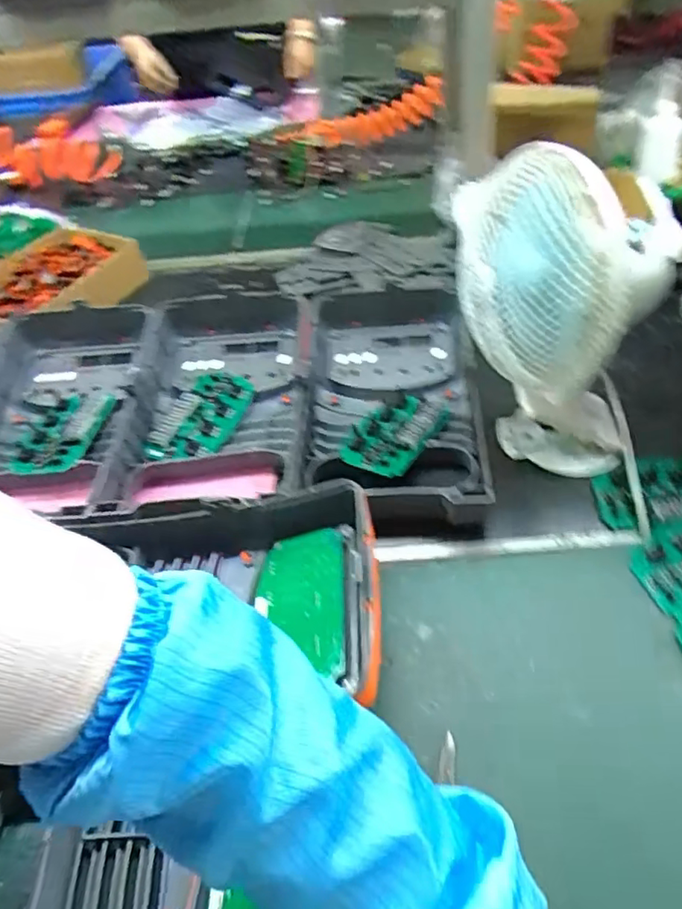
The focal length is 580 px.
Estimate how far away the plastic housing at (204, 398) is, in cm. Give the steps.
Edge pixels: (215, 295), (215, 499)
Real span ≈ 24.4 cm
Span in the image = 499 − 295 = 204 px
Distance from the camera = focal length × real span ÷ span in the image = 580 × 24.4 ÷ 204 = 69.4 cm
